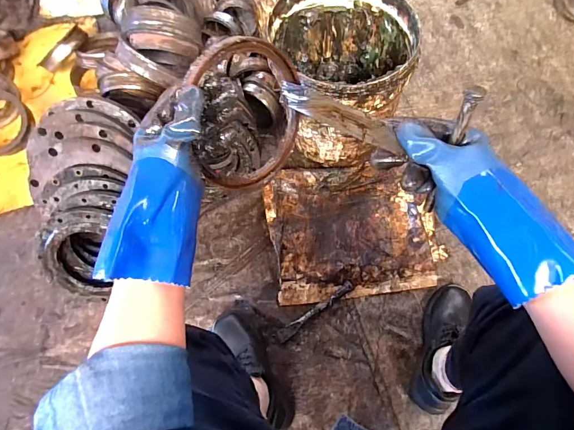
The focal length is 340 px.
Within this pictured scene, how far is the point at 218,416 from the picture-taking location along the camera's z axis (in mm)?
374

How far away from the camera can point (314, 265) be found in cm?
78.7

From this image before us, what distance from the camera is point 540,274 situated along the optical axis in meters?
0.257

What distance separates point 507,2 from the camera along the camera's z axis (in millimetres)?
964

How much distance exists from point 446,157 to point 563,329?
0.582 ft

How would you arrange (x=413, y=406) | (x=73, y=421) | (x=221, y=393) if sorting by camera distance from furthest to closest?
(x=413, y=406) > (x=221, y=393) > (x=73, y=421)

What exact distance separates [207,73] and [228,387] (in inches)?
13.84

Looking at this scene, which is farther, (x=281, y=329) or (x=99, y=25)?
(x=99, y=25)

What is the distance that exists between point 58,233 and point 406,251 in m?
0.745

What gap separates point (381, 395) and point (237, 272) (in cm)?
41.3

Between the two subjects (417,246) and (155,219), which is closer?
(155,219)

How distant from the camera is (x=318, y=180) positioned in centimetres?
85.2

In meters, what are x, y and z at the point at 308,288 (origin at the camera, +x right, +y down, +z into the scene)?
(0.054, 0.167, 0.781)

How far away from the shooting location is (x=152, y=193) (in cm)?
32.9

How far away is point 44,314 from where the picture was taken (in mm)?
850

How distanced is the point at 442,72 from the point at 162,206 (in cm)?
91.4

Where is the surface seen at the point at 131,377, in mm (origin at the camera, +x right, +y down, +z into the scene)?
(-122, 128, 286)

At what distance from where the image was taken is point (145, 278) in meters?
0.318

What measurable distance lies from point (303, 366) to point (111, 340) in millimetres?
519

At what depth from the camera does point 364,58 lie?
81.2 centimetres

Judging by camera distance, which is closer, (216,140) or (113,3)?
(216,140)

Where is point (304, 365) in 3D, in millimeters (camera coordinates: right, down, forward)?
(43, 324, 742)

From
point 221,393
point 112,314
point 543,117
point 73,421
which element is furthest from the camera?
point 543,117
